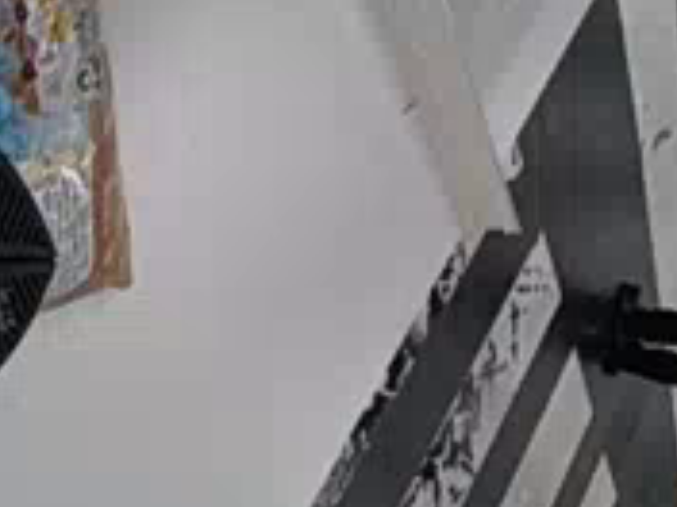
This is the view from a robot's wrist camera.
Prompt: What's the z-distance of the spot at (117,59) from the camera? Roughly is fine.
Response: Roughly 36 cm.

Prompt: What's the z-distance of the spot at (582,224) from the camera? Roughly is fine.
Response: Roughly 312 cm.

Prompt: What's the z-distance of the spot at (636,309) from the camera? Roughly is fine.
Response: Roughly 387 cm.

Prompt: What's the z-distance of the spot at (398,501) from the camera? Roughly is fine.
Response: Roughly 236 cm.

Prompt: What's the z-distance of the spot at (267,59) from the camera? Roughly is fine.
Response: Roughly 44 cm.

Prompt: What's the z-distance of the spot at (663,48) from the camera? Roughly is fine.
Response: Roughly 348 cm.

